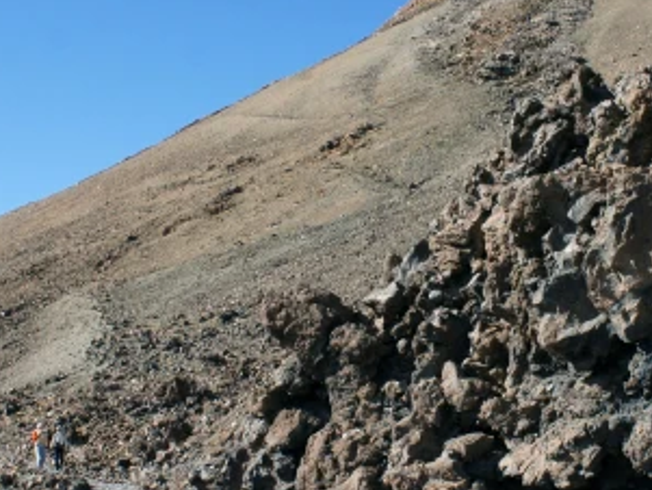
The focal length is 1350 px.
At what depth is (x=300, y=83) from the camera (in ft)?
225

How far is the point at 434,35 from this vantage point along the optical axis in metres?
68.4

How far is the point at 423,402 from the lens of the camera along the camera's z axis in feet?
41.1

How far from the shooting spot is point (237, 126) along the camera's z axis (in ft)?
211

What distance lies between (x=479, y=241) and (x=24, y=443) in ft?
63.3

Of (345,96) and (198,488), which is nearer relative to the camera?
(198,488)

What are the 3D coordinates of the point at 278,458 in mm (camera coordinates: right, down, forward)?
(-494, 2245, 14283)

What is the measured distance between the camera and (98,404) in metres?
31.4

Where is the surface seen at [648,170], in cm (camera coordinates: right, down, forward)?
(272, -63, 1123)

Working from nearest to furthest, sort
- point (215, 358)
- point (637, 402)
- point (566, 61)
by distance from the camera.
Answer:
point (637, 402) < point (215, 358) < point (566, 61)

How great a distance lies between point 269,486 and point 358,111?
45.4m

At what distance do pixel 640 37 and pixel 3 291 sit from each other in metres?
27.4

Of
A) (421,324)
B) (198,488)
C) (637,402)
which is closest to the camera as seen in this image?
(637,402)

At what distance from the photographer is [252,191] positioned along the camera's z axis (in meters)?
51.9

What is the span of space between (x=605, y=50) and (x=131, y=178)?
21.5m

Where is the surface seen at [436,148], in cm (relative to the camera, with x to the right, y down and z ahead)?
(416, -362, 5044)

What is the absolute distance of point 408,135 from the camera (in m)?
53.2

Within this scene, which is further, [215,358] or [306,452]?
[215,358]

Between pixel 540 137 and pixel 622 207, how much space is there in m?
3.04

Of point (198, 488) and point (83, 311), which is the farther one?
point (83, 311)

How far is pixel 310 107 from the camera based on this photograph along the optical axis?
62243 mm

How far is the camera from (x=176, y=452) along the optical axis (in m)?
23.0

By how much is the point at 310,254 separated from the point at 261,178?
12.7 metres
